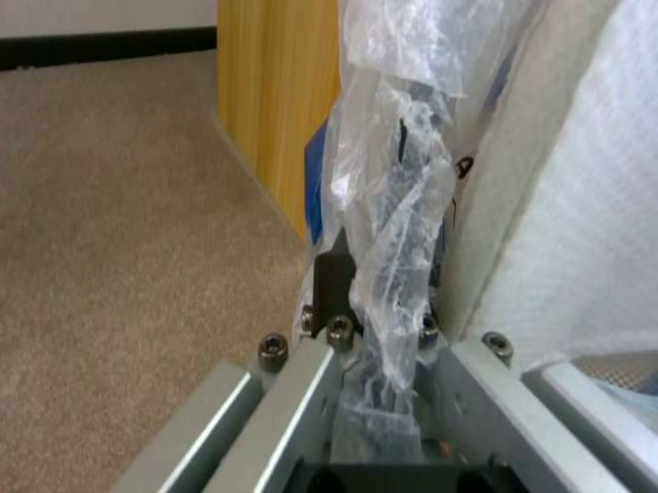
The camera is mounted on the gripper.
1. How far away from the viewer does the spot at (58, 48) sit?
About 28.8 in.
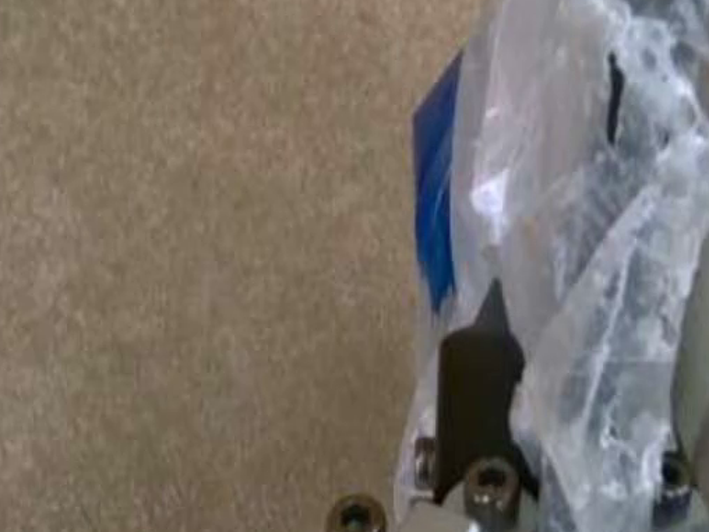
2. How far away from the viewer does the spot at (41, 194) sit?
About 19.6 in.
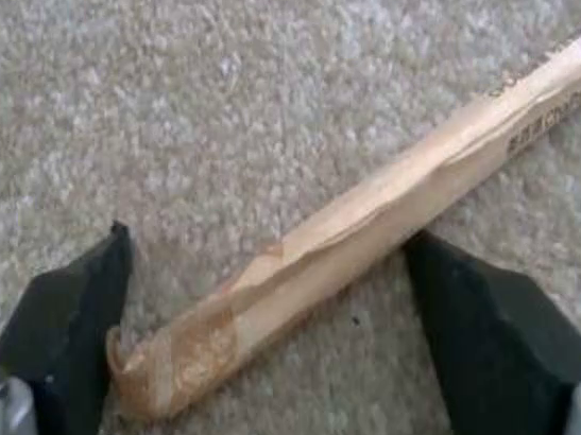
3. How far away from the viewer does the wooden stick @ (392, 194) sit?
About 4.8 in.
